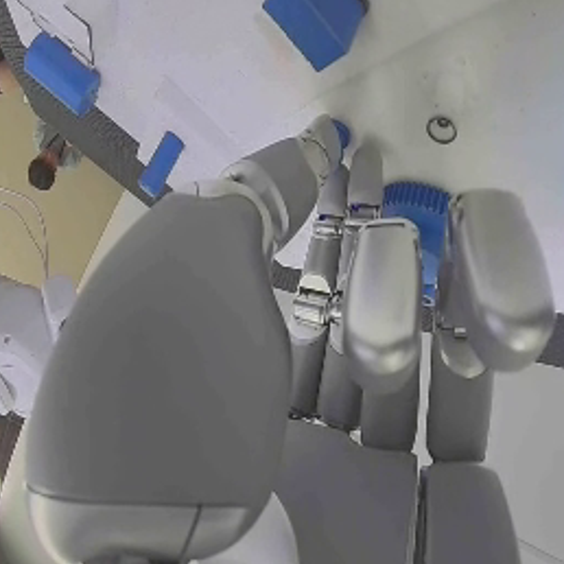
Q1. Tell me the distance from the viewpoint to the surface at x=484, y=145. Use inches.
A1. Roughly 3.4 inches.

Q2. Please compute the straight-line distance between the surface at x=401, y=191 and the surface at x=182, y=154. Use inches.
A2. Straight line: 6.1 inches.

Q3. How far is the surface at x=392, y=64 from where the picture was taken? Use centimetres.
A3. About 8.2 centimetres.

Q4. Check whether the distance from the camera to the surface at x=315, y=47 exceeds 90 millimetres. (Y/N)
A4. N

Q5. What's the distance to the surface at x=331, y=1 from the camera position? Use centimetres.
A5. Around 5.7 centimetres.

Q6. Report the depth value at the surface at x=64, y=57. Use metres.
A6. Roughly 0.153 metres.

